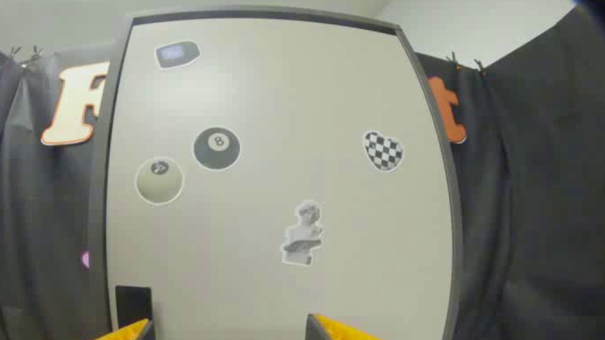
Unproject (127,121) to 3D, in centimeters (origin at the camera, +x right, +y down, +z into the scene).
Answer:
(-15.9, -5.7, 23.4)

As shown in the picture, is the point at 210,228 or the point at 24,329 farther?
the point at 24,329

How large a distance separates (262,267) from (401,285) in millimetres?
138

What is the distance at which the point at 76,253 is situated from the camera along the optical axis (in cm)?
47.0

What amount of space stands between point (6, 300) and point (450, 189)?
3.113 ft

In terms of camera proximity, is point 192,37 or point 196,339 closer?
point 196,339

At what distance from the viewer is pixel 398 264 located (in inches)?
10.07

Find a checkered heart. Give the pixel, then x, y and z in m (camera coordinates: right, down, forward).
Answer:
[383, 151], at (0.081, -0.023, 0.285)

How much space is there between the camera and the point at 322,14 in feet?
1.108

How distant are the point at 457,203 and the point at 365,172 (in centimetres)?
12.3

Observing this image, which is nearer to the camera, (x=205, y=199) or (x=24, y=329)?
(x=205, y=199)

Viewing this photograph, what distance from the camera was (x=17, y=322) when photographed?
1.169 feet

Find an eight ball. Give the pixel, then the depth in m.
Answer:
[217, 148], 0.246 m

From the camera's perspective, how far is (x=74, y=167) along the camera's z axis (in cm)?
52.8

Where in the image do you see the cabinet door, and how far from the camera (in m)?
[278,230], 0.237 m

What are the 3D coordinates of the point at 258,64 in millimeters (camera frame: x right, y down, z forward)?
(-40, -127, 287)

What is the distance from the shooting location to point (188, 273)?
20.9 centimetres

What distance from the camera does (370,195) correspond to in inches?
10.52

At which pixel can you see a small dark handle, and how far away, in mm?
(133, 306), 170 mm

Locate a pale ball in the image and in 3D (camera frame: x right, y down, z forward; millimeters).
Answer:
[160,181], at (-119, 9, 225)

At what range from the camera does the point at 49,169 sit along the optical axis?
1.672 ft

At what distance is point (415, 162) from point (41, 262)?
758 mm
